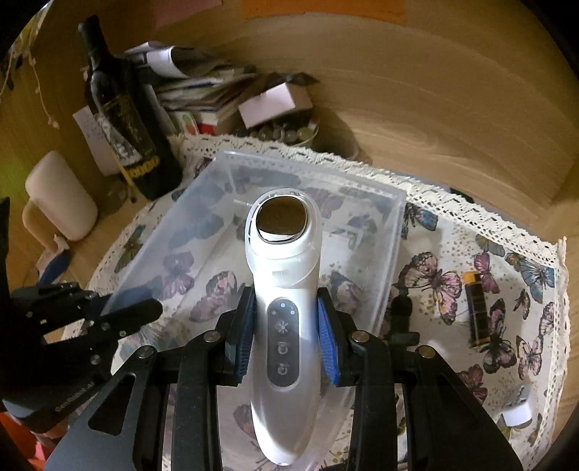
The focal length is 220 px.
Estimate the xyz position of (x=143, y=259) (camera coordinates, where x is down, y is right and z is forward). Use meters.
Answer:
(0.013, -0.100, 0.137)

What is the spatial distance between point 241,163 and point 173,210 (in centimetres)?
7.3

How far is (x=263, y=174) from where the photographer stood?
19.2 cm

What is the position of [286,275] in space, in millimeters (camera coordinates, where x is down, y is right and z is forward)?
(16, 2, 103)

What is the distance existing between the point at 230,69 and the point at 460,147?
0.325m

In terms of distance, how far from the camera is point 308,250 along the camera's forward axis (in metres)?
0.104

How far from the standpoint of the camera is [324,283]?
0.621 feet

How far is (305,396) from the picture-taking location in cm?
8.6

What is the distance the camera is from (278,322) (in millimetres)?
97

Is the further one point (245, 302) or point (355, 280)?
point (355, 280)

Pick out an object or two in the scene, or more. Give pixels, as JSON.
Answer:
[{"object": "white cup", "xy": [62, 196]}, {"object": "dark cylindrical tube", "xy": [478, 308]}]

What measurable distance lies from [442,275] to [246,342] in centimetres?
20.0

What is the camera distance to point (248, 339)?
0.277 feet

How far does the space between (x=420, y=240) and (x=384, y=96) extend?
0.184m

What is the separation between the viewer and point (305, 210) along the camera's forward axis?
112mm

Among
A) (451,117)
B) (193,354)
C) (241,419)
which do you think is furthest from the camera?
(451,117)

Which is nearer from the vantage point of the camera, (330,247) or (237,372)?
(237,372)

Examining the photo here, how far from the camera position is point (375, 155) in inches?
11.59
